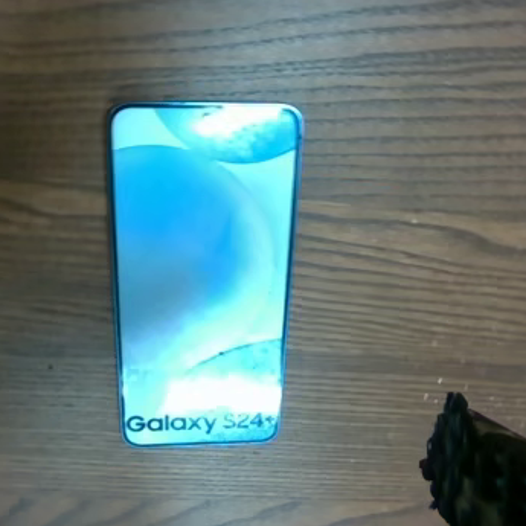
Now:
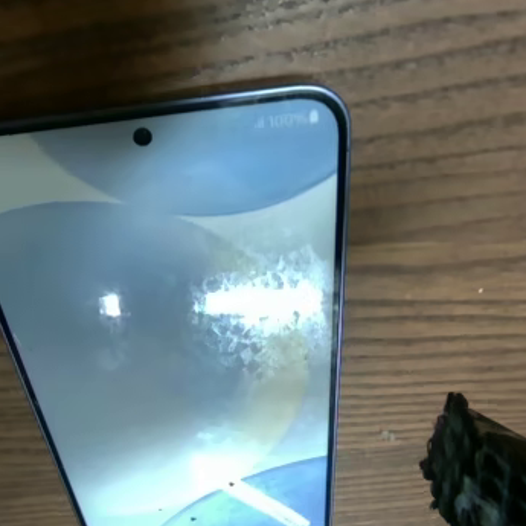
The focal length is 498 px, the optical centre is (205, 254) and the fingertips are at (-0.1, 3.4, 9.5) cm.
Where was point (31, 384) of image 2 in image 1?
[117, 268]
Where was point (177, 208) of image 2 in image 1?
[215, 156]
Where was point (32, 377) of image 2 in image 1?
[119, 263]
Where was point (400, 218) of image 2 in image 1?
[328, 187]
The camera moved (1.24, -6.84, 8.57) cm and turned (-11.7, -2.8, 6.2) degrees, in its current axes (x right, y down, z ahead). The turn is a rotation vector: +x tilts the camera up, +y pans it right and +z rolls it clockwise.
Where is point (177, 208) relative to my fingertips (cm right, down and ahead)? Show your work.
Same point in image 1: (215, 156)
Lens distortion: small
Corrected for the turn = (215, 156) rotated by (11.7, 2.8, -6.2) degrees = (224, 42)
Parallax in y = 42 − 208 = -166 px
Pixels from centre = 42 − 254 = -212 px
Depth = (focal length × move down − pixels from centre × move ahead) / parallax = (498 × (-6.84) − (-212) × 8.57) / (-166) = (-3406.32 − (-1816.84)) / (-166) = -1589.48 / (-166) = 9.6 cm
Right of the camera = (x − centre x) × depth / focal length = (177 − 205) × 9.6 / 498 = -0.5 cm
Down from the camera = (y − centre y) × depth / focal length = (208 − 254) × 9.6 / 498 = -0.9 cm
From the fingertips = (right, down, depth) − fingertips = (-0.5, -0.9, 9.6) − (-0.1, 3.4, 9.5) = (-0.4, -4.3, 0.1) cm
If I closed now, would that point be between the fingertips? no
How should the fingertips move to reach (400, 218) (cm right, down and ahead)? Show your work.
Same point in image 1: (328, 187)
Lens distortion: small
Corrected for the turn = (328, 187) rotated by (11.7, 2.8, -6.2) degrees = (347, 62)
Parallax in y = 62 − 218 = -156 px
Pixels from centre = 62 − 254 = -192 px
Depth = (focal length × move down − pixels from centre × move ahead) / parallax = (498 × (-6.84) − (-192) × 8.57) / (-156) = (-3406.32 − (-1645.44)) / (-156) = -1760.88 / (-156) = 11.3 cm
Right of the camera = (x − centre x) × depth / focal length = (400 − 205) × 11.3 / 498 = 4.4 cm
Down from the camera = (y − centre y) × depth / focal length = (218 − 254) × 11.3 / 498 = -0.8 cm
From the fingertips = (right, down, depth) − fingertips = (4.4, -0.8, 11.3) − (-0.1, 3.4, 9.5) = (4.5, -4.2, 1.8) cm
If I closed now, would that point be between the fingertips? no
